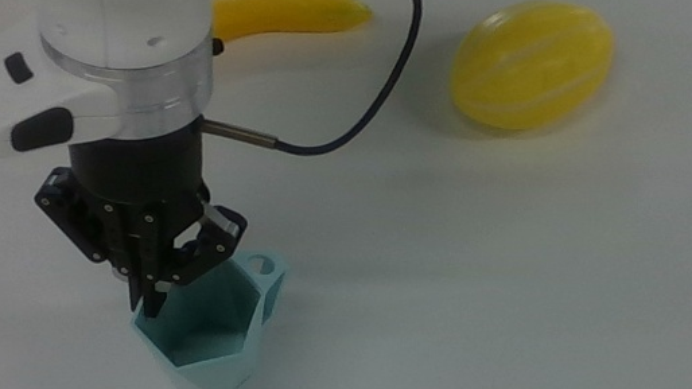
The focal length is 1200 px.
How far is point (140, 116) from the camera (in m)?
0.615
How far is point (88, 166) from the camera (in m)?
0.658
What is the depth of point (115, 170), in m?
0.653
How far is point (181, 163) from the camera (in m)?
0.666
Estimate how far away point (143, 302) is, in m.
0.787
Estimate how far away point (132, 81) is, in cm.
59.7
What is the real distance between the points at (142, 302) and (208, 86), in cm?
19.7
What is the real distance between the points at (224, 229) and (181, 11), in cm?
16.2
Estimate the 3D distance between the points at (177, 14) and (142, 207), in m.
0.155
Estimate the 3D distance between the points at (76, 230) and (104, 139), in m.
0.114
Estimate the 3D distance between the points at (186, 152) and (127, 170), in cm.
3.5
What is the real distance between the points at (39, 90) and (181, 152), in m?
0.090
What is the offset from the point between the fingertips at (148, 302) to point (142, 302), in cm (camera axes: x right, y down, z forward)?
-0.3, 0.0, -0.6
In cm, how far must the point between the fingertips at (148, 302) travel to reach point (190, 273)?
6.8
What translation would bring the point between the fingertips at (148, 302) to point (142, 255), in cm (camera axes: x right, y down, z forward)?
0.8, -2.9, -6.2
